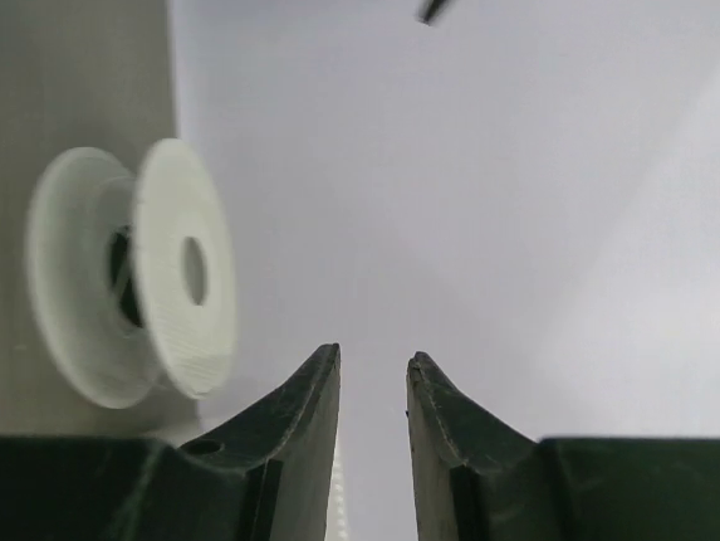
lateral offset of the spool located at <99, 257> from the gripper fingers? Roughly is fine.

left: 22 cm

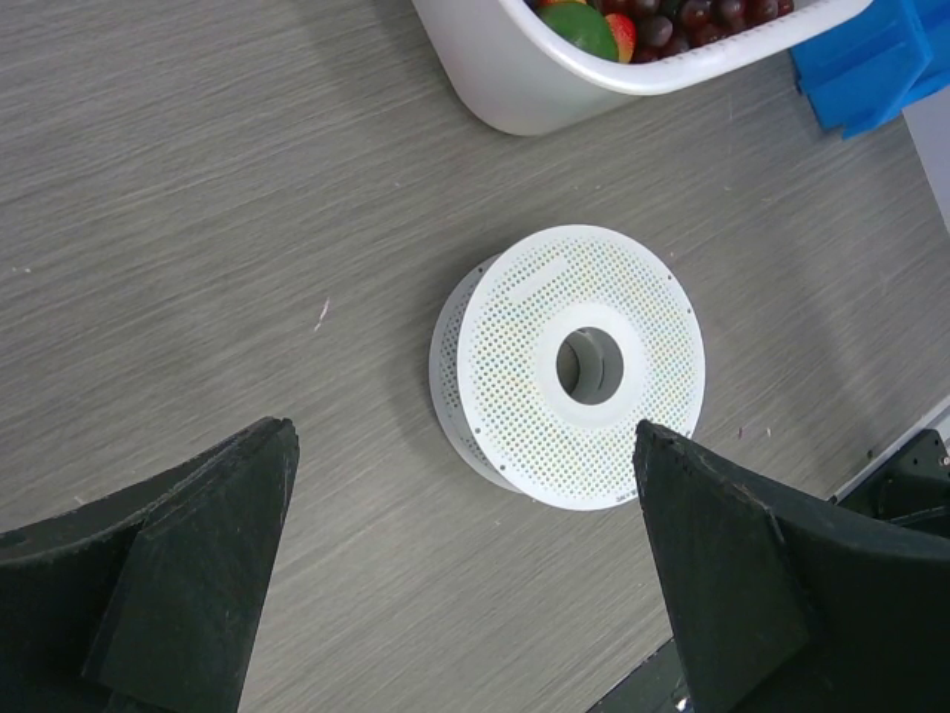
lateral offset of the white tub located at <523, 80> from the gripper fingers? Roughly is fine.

right: 4 cm

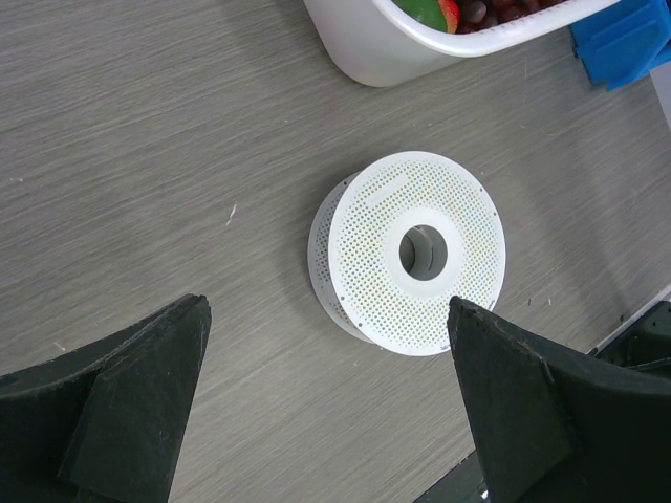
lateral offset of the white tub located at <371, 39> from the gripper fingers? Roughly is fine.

right: 4 cm

